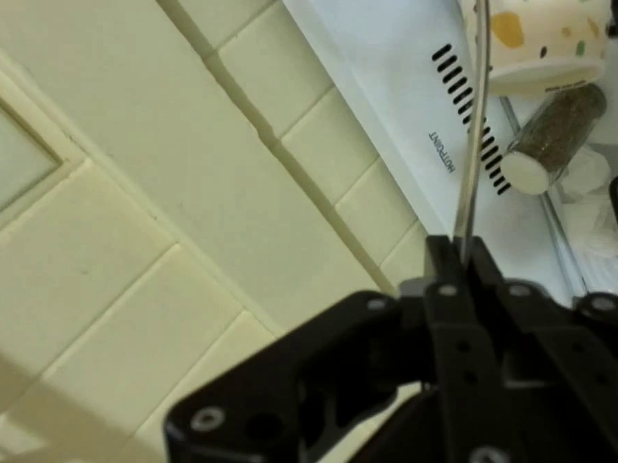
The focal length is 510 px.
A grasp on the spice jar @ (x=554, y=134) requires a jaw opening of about 4.0 centimeters.
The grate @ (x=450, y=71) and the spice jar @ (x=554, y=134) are 10.0 centimeters apart.
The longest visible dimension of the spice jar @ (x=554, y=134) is 9.6 centimeters.
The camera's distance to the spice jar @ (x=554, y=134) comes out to 35.8 centimeters.
